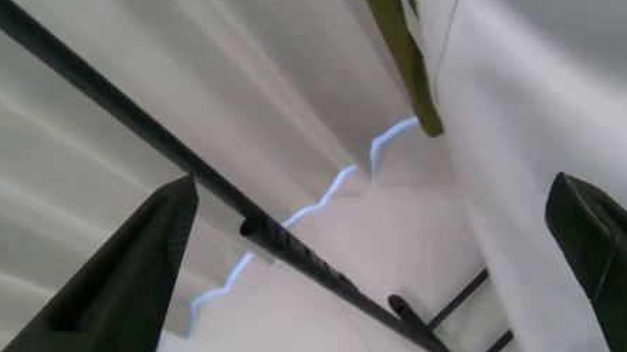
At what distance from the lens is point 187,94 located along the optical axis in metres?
1.113

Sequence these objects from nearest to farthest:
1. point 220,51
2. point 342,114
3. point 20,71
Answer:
1. point 20,71
2. point 220,51
3. point 342,114

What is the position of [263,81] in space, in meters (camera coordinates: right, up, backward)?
(-0.124, 0.239, -1.189)

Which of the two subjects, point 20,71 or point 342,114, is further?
point 342,114

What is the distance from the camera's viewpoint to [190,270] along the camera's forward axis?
4.734 feet

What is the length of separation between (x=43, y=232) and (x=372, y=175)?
36.38 inches

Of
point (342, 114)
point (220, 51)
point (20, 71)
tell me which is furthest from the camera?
point (342, 114)

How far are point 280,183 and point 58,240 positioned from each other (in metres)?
0.608

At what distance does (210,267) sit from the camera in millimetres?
1484

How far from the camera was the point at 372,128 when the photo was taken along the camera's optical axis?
57.32 inches

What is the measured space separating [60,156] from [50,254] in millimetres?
289

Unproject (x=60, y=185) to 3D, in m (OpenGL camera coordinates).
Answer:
(-0.579, -0.022, -1.077)

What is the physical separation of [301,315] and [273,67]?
0.708 meters

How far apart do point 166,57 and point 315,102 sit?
1.337ft

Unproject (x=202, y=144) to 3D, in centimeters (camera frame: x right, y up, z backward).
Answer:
(-28.4, 8.2, -121.1)

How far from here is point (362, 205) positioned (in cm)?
143.0

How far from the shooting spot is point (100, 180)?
1119mm

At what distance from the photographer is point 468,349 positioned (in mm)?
1047

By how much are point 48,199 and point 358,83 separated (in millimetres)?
850

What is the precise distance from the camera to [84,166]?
3.549 feet

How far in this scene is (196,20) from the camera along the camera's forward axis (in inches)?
40.37

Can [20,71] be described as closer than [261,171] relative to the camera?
Yes
